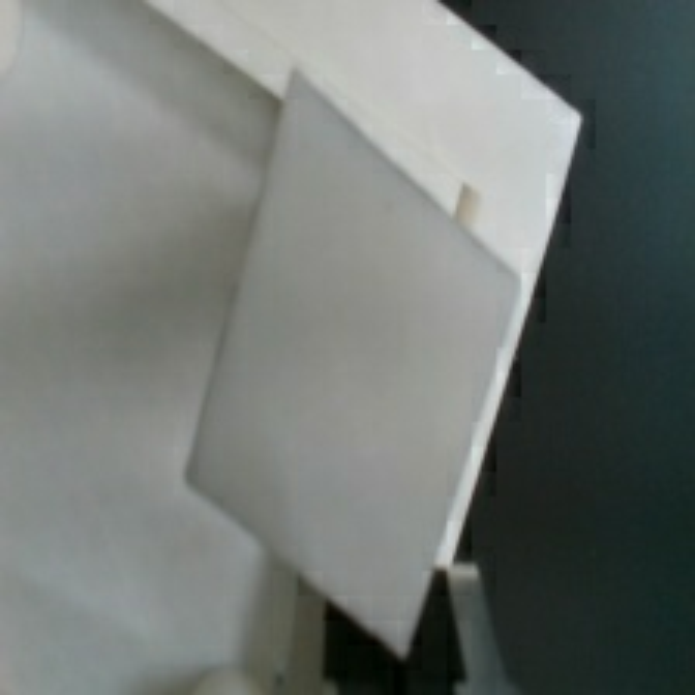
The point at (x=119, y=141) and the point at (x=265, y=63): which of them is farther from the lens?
the point at (x=119, y=141)
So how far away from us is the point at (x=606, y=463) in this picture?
0.179 m
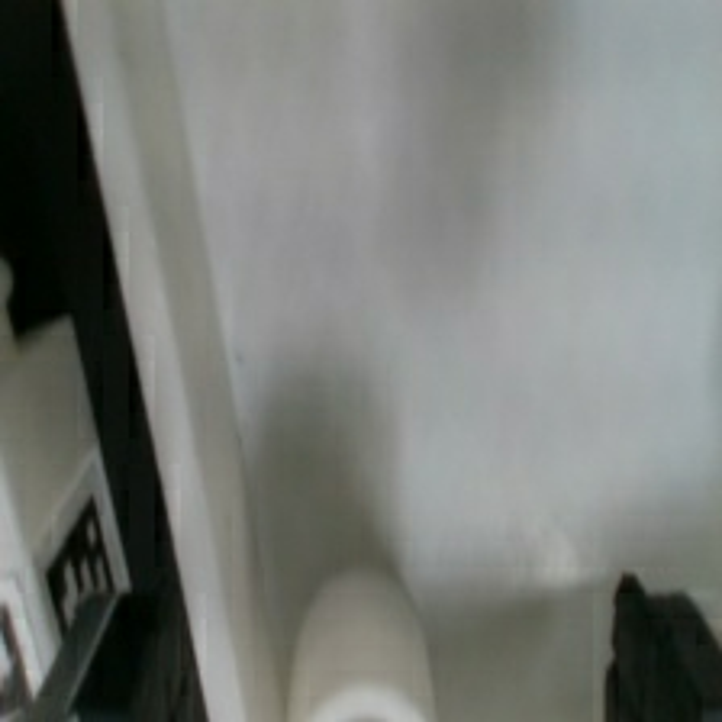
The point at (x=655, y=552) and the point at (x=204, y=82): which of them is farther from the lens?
the point at (x=655, y=552)
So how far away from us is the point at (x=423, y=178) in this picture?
0.113 m
